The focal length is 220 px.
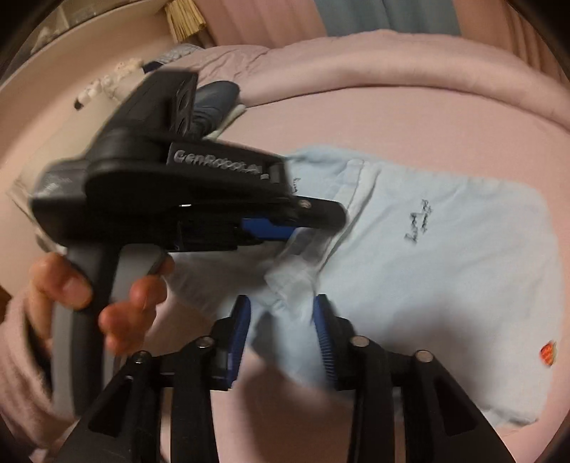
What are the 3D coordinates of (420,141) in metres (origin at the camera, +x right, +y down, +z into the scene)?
(0.168, -0.123, 0.218)

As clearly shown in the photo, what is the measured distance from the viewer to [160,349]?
16.1 cm

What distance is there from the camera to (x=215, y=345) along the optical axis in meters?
0.076

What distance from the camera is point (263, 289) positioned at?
0.501 feet

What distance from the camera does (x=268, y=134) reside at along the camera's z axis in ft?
1.221

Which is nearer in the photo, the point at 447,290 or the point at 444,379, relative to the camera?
the point at 444,379

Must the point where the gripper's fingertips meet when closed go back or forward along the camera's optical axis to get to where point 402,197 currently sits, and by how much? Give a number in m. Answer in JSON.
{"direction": "forward", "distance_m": 0.033}

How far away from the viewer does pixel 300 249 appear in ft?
0.502

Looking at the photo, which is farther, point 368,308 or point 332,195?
point 332,195

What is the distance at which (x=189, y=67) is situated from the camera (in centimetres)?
74.2

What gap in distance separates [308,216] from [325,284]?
53 mm

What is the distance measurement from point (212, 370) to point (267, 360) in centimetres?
7.3

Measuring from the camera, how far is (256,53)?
0.852 metres

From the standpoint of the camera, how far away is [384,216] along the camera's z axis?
0.158 metres

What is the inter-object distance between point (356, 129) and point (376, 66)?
233 mm

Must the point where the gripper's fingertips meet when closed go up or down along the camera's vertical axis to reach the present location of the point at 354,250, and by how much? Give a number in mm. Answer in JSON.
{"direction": "up", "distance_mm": 29}

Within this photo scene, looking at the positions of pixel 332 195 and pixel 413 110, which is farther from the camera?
pixel 413 110

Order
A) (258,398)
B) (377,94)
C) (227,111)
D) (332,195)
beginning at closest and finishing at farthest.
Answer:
(258,398) → (332,195) → (377,94) → (227,111)

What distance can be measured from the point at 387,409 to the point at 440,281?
0.352 feet

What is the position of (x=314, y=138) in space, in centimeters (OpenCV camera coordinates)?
(4.3, -15.0, 30.1)

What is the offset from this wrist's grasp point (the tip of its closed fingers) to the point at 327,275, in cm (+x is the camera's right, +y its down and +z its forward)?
(2.8, -1.2, 2.1)

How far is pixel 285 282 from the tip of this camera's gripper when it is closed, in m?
0.016

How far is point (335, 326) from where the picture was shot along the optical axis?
0.299 ft

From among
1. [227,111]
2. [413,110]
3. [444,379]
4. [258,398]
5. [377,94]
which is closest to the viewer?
[444,379]

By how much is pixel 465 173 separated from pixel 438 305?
15.0cm

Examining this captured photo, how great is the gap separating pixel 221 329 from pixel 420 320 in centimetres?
11.2

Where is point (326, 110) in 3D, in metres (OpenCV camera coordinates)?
(0.078, -0.246, 0.363)
